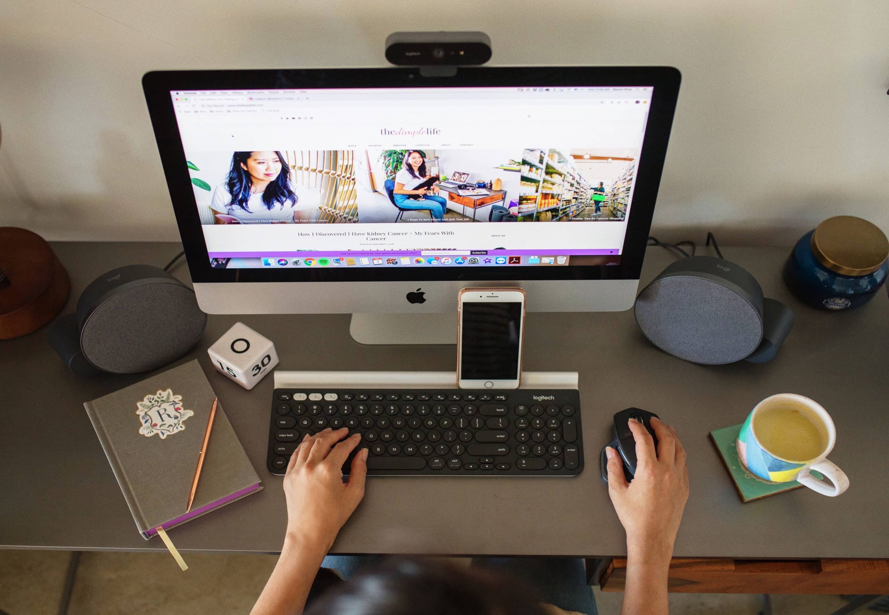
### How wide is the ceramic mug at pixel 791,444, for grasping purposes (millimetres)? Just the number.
102

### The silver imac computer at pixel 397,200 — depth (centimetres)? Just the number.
84.7

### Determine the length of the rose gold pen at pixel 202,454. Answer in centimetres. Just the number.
13.6

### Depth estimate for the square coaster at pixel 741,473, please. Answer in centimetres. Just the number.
88.0

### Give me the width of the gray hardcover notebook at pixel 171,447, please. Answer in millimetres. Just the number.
150

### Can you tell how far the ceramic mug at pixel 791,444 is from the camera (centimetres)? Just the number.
85.5

